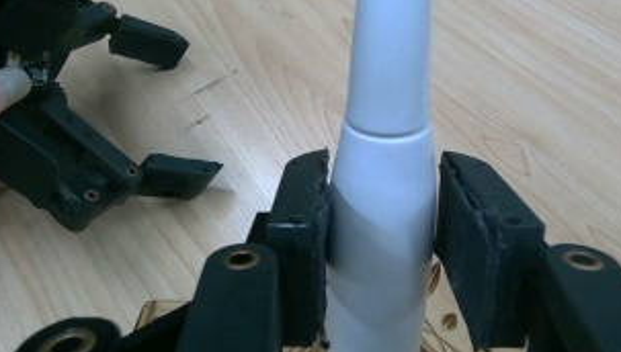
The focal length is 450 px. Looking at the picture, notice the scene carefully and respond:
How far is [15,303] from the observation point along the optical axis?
0.223 m

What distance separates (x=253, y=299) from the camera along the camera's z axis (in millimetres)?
63

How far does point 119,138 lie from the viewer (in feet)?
0.867

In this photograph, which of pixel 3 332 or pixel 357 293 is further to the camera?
pixel 3 332

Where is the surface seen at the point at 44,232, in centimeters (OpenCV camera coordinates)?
(-13.6, 2.9, 24.0)

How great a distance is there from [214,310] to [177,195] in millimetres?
173

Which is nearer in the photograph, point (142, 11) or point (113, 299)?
point (113, 299)

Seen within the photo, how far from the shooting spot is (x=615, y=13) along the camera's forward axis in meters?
0.274

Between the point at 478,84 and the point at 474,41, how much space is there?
3.6 cm

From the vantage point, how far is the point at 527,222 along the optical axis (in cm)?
7.1

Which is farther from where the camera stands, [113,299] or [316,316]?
[113,299]

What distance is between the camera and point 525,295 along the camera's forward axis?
0.072 m

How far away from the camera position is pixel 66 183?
179 millimetres

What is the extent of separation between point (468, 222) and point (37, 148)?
0.162 m

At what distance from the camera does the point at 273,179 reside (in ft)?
0.791

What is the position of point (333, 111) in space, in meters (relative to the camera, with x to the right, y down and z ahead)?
(0.014, -0.038, 0.258)

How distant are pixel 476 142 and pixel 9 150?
0.703 ft
